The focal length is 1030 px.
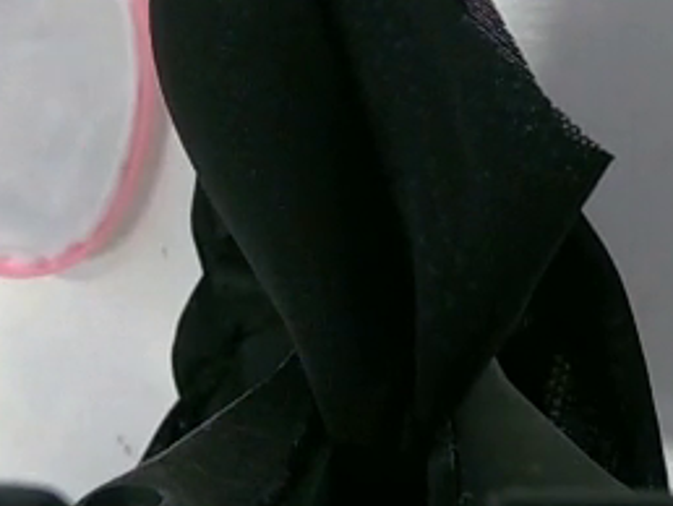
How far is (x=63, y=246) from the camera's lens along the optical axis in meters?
0.371

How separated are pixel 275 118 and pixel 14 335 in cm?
35.9

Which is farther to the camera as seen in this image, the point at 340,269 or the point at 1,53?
the point at 1,53

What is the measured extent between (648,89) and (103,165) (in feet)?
0.642

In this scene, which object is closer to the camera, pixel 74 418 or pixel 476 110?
pixel 476 110

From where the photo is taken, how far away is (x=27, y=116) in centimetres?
36.3

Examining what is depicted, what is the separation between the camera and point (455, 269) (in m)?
0.100

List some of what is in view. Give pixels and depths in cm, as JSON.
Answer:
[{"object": "bra", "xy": [340, 87], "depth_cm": 10.4}]

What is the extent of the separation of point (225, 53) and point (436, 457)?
46 millimetres

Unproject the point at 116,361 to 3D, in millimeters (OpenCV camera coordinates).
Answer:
(-80, 39, 389)

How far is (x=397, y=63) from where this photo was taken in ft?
0.337

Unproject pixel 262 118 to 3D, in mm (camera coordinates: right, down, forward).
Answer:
(-7, -14, 104)

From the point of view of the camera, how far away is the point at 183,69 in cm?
10.8

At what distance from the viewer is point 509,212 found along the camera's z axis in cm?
10.1

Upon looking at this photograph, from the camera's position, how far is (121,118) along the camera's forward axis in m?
0.346

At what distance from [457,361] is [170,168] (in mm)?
257

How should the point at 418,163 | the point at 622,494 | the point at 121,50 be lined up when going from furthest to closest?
1. the point at 121,50
2. the point at 418,163
3. the point at 622,494

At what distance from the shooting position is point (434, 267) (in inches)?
3.95
